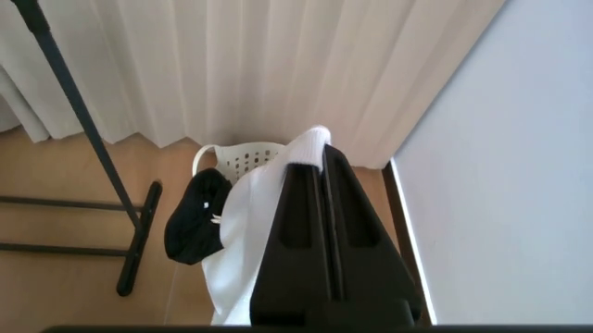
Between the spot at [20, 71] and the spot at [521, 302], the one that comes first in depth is the spot at [521, 302].
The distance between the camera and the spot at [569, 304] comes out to 58.7 centimeters.
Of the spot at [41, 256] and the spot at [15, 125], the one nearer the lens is the spot at [41, 256].
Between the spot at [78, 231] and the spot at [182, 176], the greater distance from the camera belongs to the spot at [182, 176].
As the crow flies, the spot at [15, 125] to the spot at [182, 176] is 68.3 centimeters.
